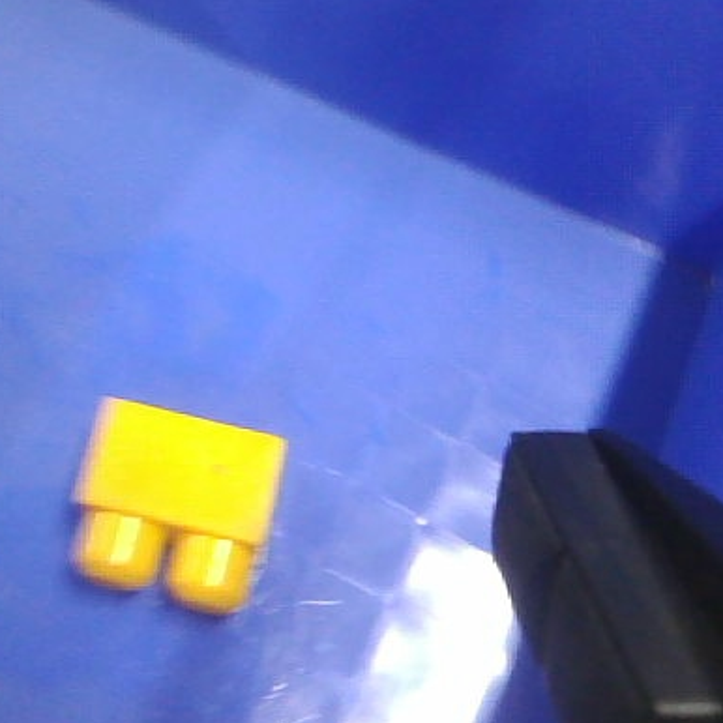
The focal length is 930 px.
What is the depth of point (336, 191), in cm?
41.3
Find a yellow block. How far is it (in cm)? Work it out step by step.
Location: (165, 472)
Edge pixels: (77, 484), (268, 529)
Size in the image = √((268 − 77)² + (529 − 484)²) = 196 px
Physical size ≈ 6.6 cm
Distance = focal length × physical size / size in the image = 930 × 6.6 / 196 = 31.3 cm
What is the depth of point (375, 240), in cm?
40.2
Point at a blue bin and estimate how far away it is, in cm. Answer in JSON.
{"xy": [386, 152], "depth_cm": 42.3}
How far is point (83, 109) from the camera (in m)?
0.43
